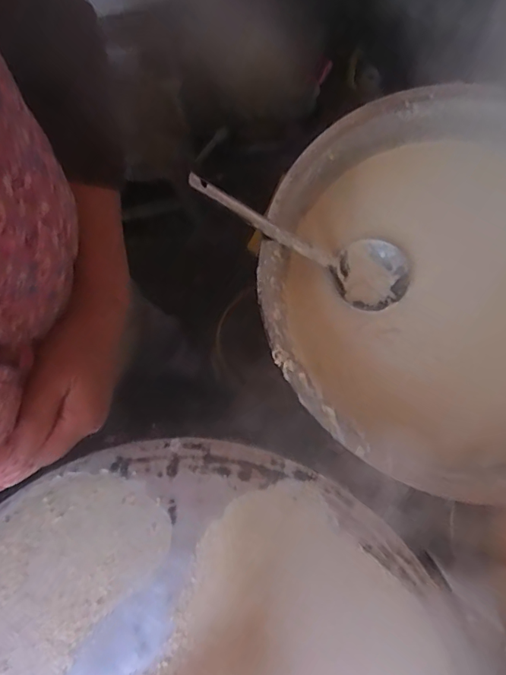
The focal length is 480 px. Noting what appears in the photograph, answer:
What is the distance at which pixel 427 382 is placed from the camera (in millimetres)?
629

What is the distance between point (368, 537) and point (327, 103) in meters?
0.950

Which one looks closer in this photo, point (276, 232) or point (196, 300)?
point (276, 232)

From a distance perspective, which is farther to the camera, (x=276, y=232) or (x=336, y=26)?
(x=336, y=26)

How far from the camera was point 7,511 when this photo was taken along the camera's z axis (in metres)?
0.529

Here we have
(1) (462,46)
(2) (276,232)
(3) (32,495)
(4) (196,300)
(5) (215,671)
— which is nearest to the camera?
(5) (215,671)

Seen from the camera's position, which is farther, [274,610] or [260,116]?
[260,116]

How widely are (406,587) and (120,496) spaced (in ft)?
1.048

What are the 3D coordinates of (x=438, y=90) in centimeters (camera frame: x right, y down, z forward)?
(26.0, -34.7, 67.3)

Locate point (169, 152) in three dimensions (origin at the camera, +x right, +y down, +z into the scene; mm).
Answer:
(-179, -398, 1033)

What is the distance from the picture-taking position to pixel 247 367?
119.5 cm

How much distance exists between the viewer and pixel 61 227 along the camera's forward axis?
11.47 inches

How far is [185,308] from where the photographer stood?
4.016ft

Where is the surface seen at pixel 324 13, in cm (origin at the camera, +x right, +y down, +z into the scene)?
(14.9, -67.1, 99.4)

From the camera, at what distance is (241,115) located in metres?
1.009

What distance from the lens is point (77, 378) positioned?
0.311 meters

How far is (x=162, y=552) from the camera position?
512 mm

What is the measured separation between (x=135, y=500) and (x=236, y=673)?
0.652 ft

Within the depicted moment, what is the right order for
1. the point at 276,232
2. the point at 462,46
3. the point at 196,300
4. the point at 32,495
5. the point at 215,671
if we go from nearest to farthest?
the point at 215,671, the point at 32,495, the point at 276,232, the point at 462,46, the point at 196,300

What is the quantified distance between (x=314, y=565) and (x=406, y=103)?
2.022 feet

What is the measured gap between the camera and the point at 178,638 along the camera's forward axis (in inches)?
19.27

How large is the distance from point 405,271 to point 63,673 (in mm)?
638

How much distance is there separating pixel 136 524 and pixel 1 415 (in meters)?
0.291
